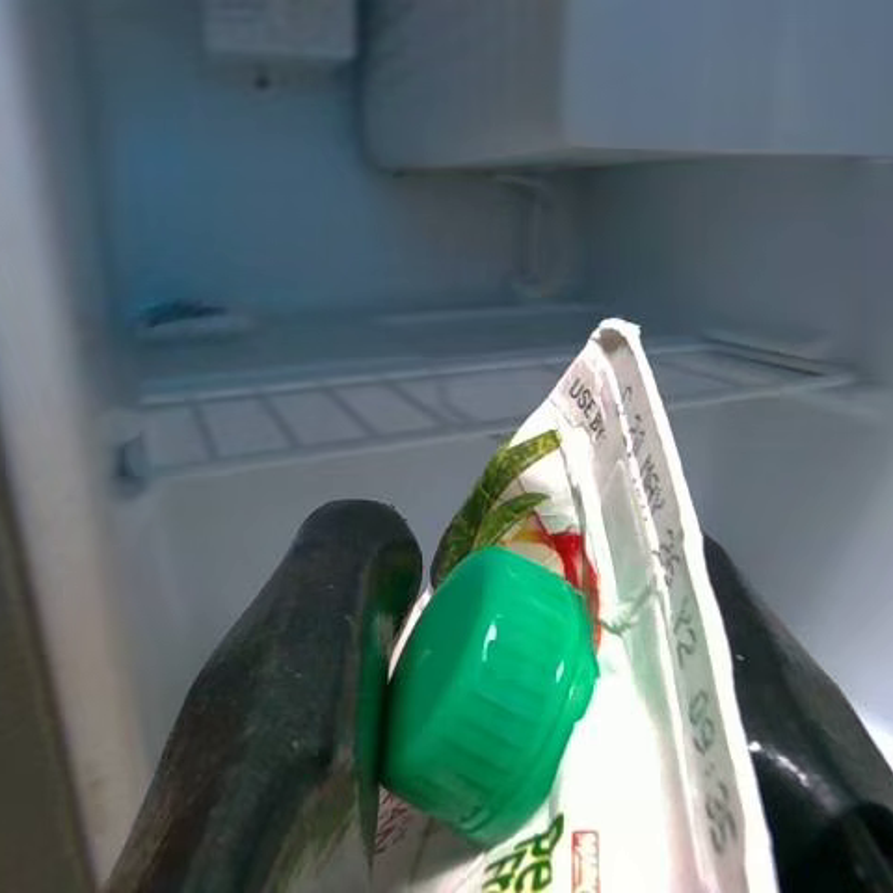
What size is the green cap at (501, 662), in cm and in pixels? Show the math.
True size ≈ 2.6 cm
Endpoints: (435, 815), (543, 568)
Size in pixels = √((543 − 435)² + (815 − 568)²) = 270 px
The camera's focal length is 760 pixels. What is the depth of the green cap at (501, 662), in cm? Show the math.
Distance from the camera = focal length × true size / size in pixels = 760 × 2.6 / 270 = 7.3 cm
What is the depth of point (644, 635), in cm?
7.4
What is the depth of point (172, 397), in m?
0.341
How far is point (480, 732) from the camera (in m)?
0.069
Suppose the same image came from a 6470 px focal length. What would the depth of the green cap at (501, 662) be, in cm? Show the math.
Distance from the camera = focal length × true size / size in pixels = 6470 × 2.6 / 270 = 62.3 cm
